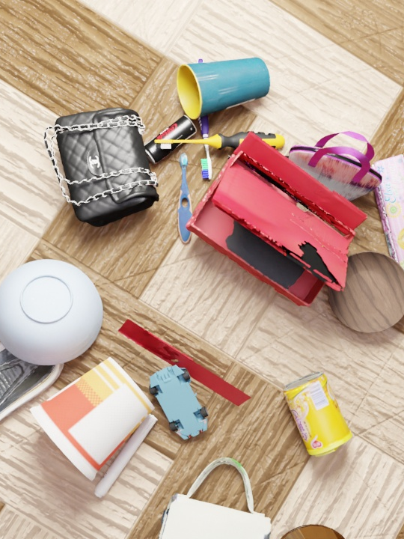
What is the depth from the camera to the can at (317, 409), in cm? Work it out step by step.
Edges: (300, 378), (333, 452)
Actual size parallel to the image plane ~ 11.4 cm
Size in pixels = sqrt((333 - 300)**2 + (452 - 378)**2) = 81 px
Focal length ~ 690 px
Depth = focal length * actual size / size in pixels = 690 * 11.4 / 81 = 97.1 cm
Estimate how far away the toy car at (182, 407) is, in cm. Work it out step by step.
Edges: (162, 368), (196, 436)
Actual size parallel to the image plane ~ 10.7 cm
Size in pixels = sqrt((196 - 162)**2 + (436 - 368)**2) = 76 px
Depth = focal length * actual size / size in pixels = 690 * 10.7 / 76 = 97.1 cm
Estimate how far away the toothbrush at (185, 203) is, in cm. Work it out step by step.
Edges: (185, 153), (184, 242)
Actual size parallel to the image plane ~ 13.2 cm
Size in pixels = sqrt((185 - 184)**2 + (242 - 153)**2) = 89 px
Depth = focal length * actual size / size in pixels = 690 * 13.2 / 89 = 102.3 cm
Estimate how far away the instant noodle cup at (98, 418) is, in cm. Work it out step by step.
Edges: (57, 446), (132, 379)
Actual size parallel to the image plane ~ 13.5 cm
Size in pixels = sqrt((132 - 57)**2 + (446 - 379)**2) = 101 px
Depth = focal length * actual size / size in pixels = 690 * 13.5 / 101 = 92.2 cm
